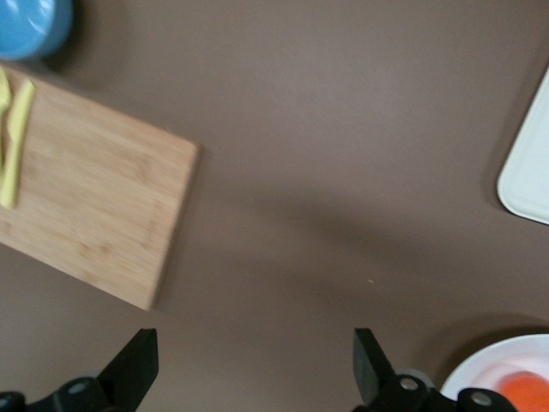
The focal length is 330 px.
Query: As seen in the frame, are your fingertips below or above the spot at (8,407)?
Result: above
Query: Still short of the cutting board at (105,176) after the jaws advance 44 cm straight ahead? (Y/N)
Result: N
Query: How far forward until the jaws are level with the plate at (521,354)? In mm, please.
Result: roughly 190 mm
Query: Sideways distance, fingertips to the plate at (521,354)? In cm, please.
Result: right: 27.9 cm
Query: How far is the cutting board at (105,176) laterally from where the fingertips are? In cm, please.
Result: left: 21.0 cm
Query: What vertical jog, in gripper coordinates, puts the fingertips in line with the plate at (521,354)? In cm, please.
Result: down: 11.4 cm
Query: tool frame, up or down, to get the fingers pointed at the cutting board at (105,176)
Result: up
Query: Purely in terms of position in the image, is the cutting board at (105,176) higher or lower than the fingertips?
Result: higher
